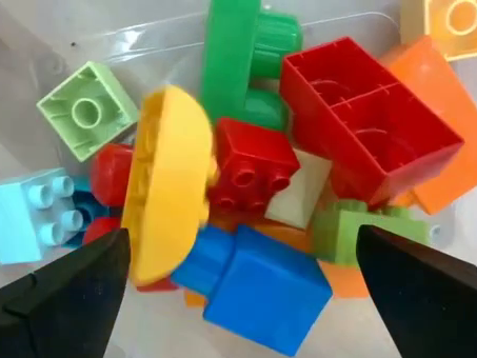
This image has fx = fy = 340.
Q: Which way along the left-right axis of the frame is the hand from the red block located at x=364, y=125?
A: Left
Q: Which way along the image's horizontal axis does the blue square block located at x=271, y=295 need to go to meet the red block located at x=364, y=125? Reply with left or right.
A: Right
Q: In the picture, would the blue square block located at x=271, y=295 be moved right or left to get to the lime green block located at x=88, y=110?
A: Left
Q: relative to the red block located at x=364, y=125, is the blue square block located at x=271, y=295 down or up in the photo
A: Down
